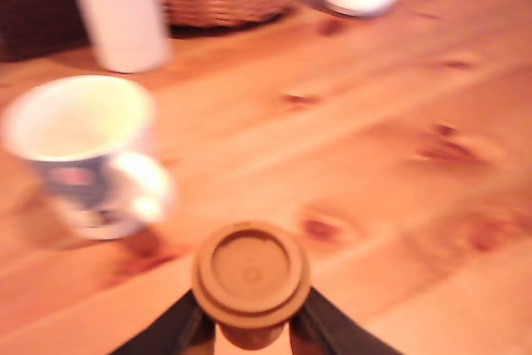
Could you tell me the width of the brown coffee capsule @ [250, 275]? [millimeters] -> Approx. 30mm.
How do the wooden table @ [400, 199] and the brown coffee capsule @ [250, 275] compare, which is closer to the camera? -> The brown coffee capsule.
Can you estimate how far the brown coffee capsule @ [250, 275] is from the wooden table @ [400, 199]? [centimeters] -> Approx. 22.2cm.
